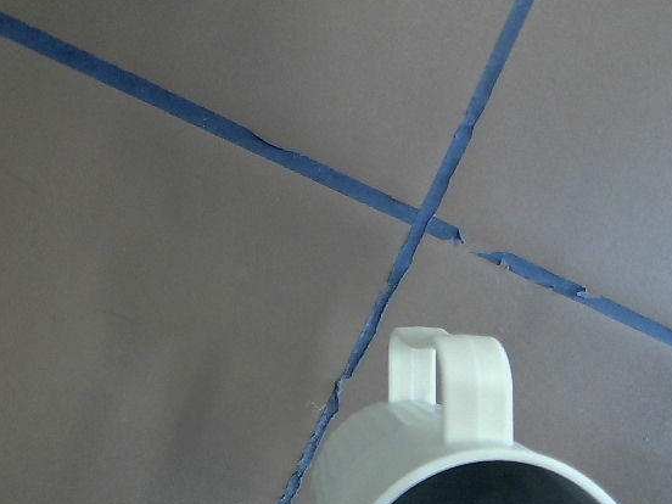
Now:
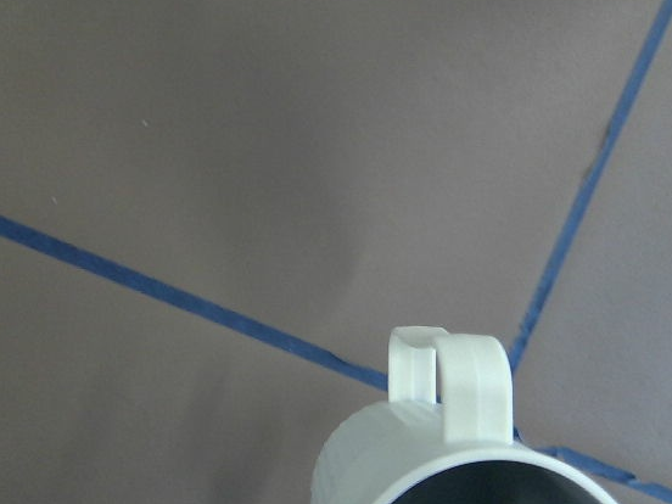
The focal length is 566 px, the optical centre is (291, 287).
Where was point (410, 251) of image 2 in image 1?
[338, 11]
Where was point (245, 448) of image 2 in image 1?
[155, 239]
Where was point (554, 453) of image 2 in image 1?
[499, 263]
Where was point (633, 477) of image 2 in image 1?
[583, 290]
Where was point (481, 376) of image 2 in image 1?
moved
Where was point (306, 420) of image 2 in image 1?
[223, 209]
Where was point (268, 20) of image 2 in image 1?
out of view
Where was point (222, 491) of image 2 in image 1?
[131, 287]
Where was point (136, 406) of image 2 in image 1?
[27, 183]
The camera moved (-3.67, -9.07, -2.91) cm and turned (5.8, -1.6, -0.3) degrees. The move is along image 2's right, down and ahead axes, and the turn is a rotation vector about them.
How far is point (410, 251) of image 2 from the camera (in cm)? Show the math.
Same point in image 1: (338, 11)
Lens distortion: small
Without the rotation = (338, 11) rotated by (-5.8, 1.6, 0.3) degrees = (353, 78)
Shift in y = 78 - 251 = -173 px
Pixels from centre = 78 - 287 = -209 px
Depth = (focal length · move down - pixels from centre · move ahead) / shift = (566 · (-9.07) - (-209) · (-2.91)) / (-173) = (-5133.62 - 608.19) / (-173) = -5741.81 / (-173) = 33.2 cm
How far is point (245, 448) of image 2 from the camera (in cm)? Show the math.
Same point in image 1: (155, 239)
Lens distortion: small
Without the rotation = (155, 239) rotated by (-5.8, 1.6, 0.3) degrees = (172, 296)
Shift in y = 296 - 448 = -152 px
Pixels from centre = 296 - 287 = 9 px
Depth = (focal length · move down - pixels from centre · move ahead) / shift = (566 · (-9.07) - 9 · (-2.91)) / (-152) = (-5133.62 - (-26.19)) / (-152) = -5107.43 / (-152) = 33.6 cm
